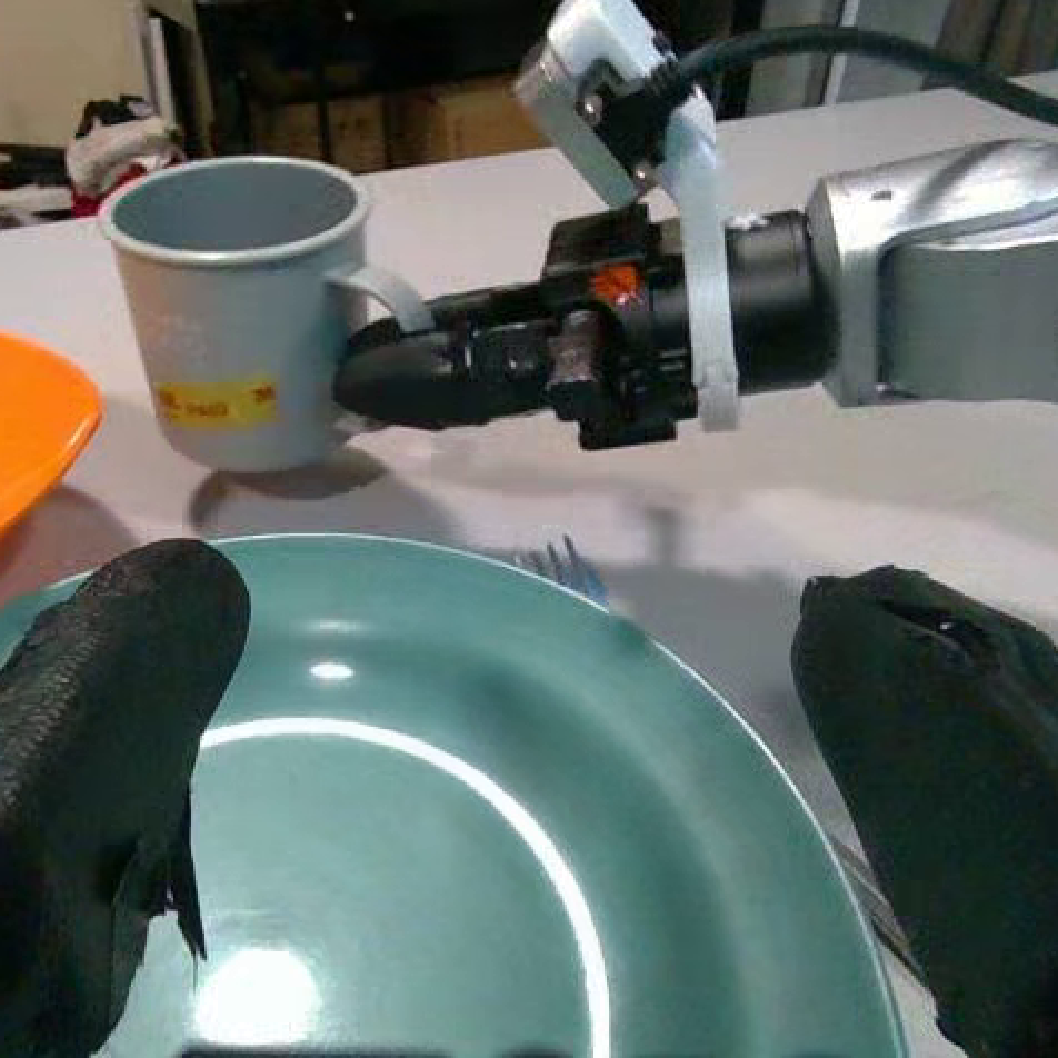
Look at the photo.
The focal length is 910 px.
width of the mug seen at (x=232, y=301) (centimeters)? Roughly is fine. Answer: 7
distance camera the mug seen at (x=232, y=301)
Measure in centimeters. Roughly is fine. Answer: 26
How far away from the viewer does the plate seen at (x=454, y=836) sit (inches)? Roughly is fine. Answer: 8
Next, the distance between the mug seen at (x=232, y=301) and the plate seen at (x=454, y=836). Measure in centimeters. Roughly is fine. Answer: 16
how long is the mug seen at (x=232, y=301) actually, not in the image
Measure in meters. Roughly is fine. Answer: 0.11
